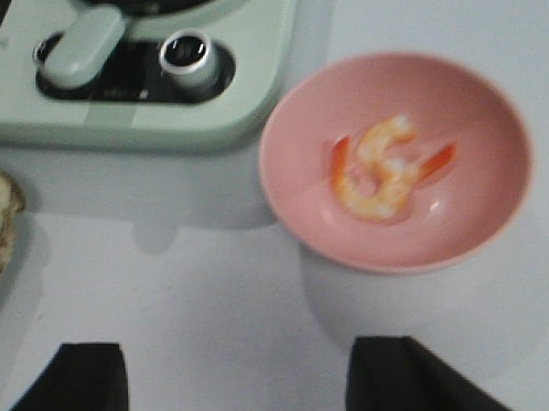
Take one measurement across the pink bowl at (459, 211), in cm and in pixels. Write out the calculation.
Actual span ≈ 13.1 cm
Edge pixels: (260, 163), (531, 163)
Span in pixels = 531 - 260 = 271 px
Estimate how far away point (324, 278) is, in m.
0.317
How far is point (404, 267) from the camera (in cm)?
25.9
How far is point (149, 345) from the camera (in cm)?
32.7
